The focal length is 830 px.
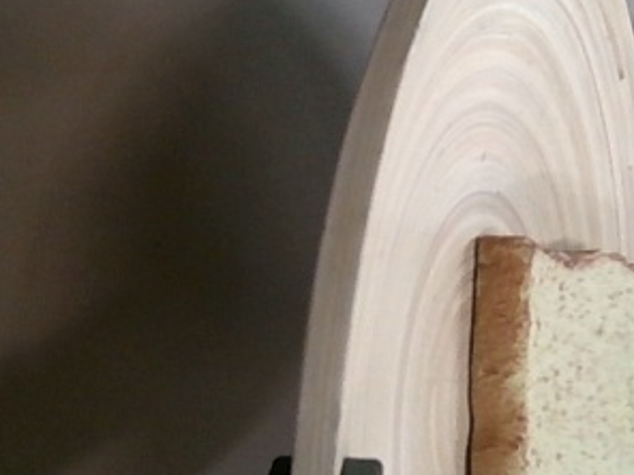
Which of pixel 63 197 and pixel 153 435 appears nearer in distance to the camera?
pixel 63 197

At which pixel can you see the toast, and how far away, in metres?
(572, 388), 0.274 metres

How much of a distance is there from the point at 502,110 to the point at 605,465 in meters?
0.138

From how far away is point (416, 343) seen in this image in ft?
0.722

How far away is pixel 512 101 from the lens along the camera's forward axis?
0.834 ft

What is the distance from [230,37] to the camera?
253 millimetres

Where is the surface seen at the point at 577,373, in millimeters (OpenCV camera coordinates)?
(89, 46, 277)

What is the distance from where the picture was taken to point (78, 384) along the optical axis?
0.216m

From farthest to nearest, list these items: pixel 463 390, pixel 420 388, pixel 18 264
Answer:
pixel 463 390 > pixel 420 388 > pixel 18 264

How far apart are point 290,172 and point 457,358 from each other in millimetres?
87

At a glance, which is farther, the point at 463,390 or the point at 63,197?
the point at 463,390

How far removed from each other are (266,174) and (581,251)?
0.367 ft

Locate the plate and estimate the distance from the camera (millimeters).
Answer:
(476, 131), 238 millimeters

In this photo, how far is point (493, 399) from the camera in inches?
9.80

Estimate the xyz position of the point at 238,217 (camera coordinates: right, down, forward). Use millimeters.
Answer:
(-24, -6, 264)

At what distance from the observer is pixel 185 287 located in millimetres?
246

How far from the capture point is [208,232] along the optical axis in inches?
9.96

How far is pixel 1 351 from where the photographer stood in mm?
196

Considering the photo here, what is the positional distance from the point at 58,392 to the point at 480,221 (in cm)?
12.9
